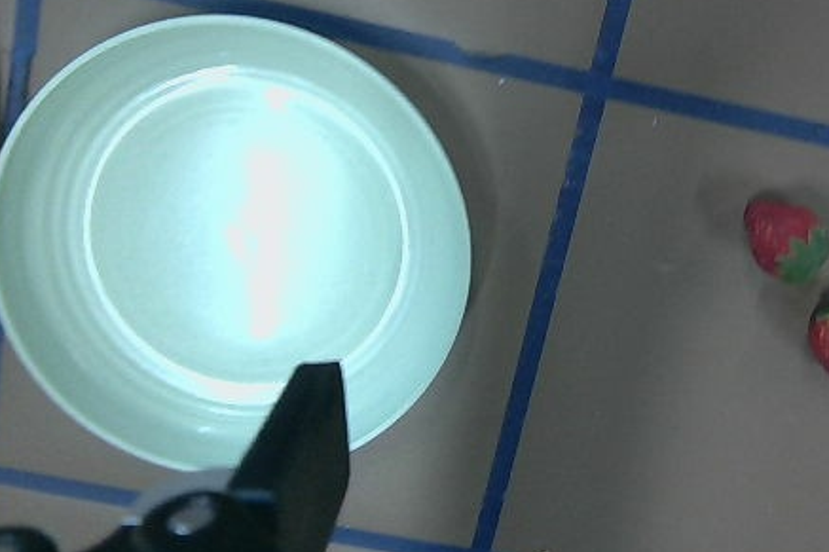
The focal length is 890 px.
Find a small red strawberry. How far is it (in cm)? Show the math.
Pixel: (790, 239)
Edge pixels: (776, 275), (794, 205)
Apparent span = sqrt((794 - 776)^2 + (275 - 205)^2) = 72 px
Actual span ≈ 3.1 cm
Depth = focal length * actual span / apparent span = 890 * 3.1 / 72 = 38.3 cm
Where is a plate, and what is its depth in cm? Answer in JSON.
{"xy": [224, 207], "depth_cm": 37.9}
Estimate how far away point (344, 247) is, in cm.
38.5
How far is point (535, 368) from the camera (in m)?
0.411
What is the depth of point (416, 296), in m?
0.385
